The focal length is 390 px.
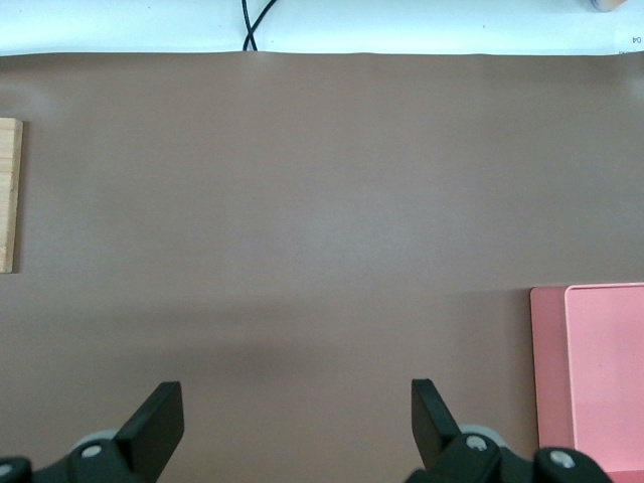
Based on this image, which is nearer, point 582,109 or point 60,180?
point 60,180

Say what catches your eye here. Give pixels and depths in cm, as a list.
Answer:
- pink bin (593, 372): 63.6 cm

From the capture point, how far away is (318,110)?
63.4cm

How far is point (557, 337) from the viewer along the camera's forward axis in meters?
0.56

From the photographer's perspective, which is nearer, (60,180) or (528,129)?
(60,180)

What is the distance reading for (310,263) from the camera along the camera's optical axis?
0.62 meters

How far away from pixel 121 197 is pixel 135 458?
0.58 m

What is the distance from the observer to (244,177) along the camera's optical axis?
0.62 metres

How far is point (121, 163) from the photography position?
0.61 m

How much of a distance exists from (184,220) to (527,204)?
22.09 inches

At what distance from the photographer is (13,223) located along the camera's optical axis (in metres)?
0.59

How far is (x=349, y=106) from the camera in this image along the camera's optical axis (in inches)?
25.07

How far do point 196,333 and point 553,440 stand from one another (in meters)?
0.56

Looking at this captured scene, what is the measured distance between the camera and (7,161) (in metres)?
0.59

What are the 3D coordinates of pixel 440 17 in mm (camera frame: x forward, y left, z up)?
(650, -195, 380)

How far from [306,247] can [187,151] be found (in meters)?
0.24

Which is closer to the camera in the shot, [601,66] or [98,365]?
[98,365]

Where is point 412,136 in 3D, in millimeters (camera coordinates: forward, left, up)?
(639, -144, 176)
